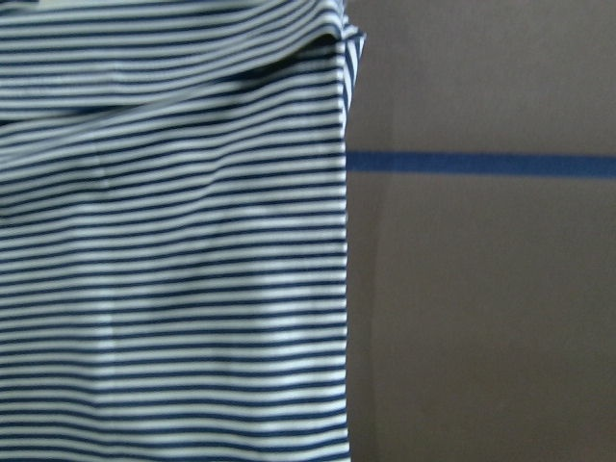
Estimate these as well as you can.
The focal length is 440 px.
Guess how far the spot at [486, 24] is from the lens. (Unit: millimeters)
Roughly 200 millimeters from the viewpoint.
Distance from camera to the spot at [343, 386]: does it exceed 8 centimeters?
Yes
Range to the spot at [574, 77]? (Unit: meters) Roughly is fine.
The camera is 0.19 meters from the spot at [574, 77].
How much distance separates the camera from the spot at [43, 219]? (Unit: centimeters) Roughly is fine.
I'd estimate 23 centimeters.
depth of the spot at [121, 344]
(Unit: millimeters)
It's about 221 millimeters away.
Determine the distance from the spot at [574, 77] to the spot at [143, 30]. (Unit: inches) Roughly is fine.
Estimated: 8 inches.
